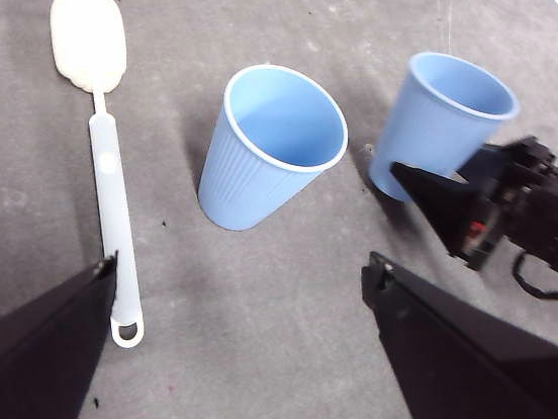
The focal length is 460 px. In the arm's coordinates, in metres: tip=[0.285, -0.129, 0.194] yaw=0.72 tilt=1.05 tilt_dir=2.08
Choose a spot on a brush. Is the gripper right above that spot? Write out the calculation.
Brush: pixel (106, 170)
Where the gripper would land: (138, 403)
Error right in the picture ≈ -0.045 m
Error up in the picture ≈ 0.138 m
Picture right, in the arm's axes = (cos(yaw), sin(yaw)) = (cos(0.72), sin(0.72)) = (0.752, 0.659)
Picture up, in the arm's axes = (-sin(yaw), cos(yaw)) = (-0.659, 0.752)
Move = error right · picture right + error up · picture up = -0.045 · (0.752, 0.659) + 0.138 · (-0.659, 0.752) = (-0.125, 0.074) m
Target = tip + move = (0.285, -0.129) + (-0.125, 0.074) = (0.160, -0.055) m
Distance to move = √((-0.125)² + 0.074²) = 0.145 m
Lined up (within 0.02 m)? 0.145 ≥ 0.02, so no
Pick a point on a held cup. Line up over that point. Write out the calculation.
Held cup: pixel (441, 120)
Where the gripper would land: (138, 403)
Error right in the picture ≈ 0.171 m
Error up in the picture ≈ 0.171 m
Picture right, in the arm's axes = (cos(yaw), sin(yaw)) = (cos(0.72), sin(0.72)) = (0.752, 0.659)
Picture up, in the arm's axes = (-sin(yaw), cos(yaw)) = (-0.659, 0.752)
Move = error right · picture right + error up · picture up = 0.171 · (0.752, 0.659) + 0.171 · (-0.659, 0.752) = (0.016, 0.241) m
Target = tip + move = (0.285, -0.129) + (0.016, 0.241) = (0.301, 0.112) m
Distance to move = √(0.016² + 0.241²) = 0.242 m
Lined up already (within 0.02 m)? 0.242 ≥ 0.02, so no
